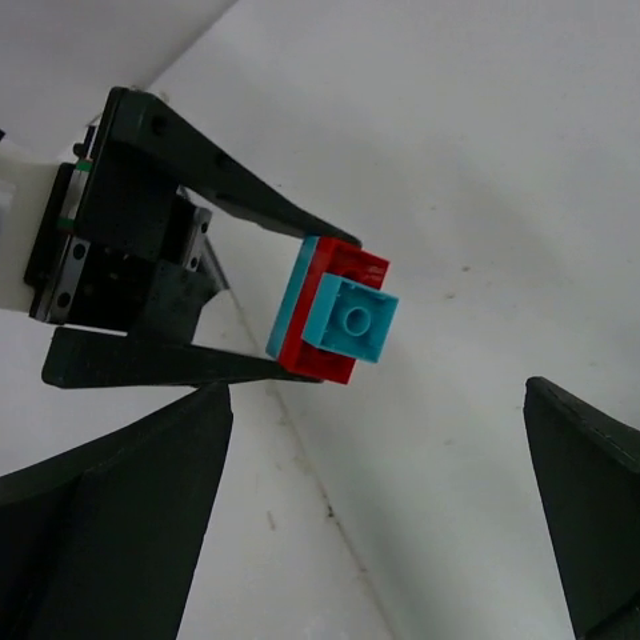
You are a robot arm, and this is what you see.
how far the glossy teal brick near <350, 316> from gripper fingers
[centimeters] Answer in JSON. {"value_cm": 9.1}
Operator check: the red block left or right of TCP? Answer in JSON. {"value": "left"}
If the gripper moves 24 centimeters in the direction it points, is it still short of the red block, or not? Answer in JSON. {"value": false}
